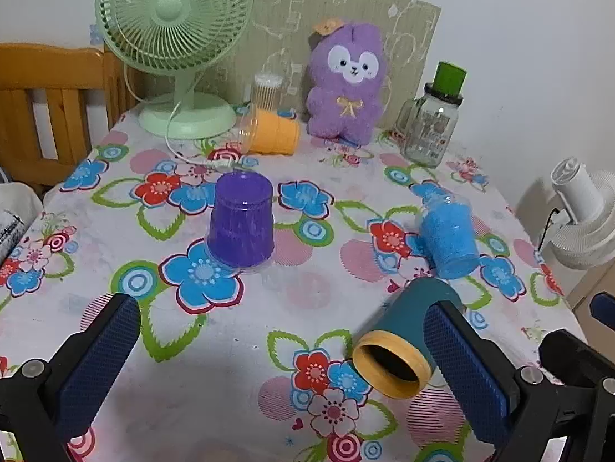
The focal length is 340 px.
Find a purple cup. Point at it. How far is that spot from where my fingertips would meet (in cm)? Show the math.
Where the fingertips would meet: at (278, 287), depth ≈ 13.1 cm
Purple cup: at (241, 223), depth ≈ 30.4 cm
Ahead = object depth − fingertip depth = 30.4 − 13.1 = 17.3 cm
Right of the fingertips ≈ -3.4 cm
Down from the fingertips ≈ -1.2 cm
Straight-line distance = √(ahead² + right² + down²) = √(17.3² + (-3.4)² + (-1.2)²) = 17.7 cm
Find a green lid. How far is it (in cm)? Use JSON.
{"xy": [450, 79], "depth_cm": 49.7}
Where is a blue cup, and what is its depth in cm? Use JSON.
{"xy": [449, 237], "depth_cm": 35.3}
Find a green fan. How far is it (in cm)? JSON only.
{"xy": [174, 34], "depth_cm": 39.5}
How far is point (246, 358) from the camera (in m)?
0.258
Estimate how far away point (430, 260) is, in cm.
38.5
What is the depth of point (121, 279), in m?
0.299
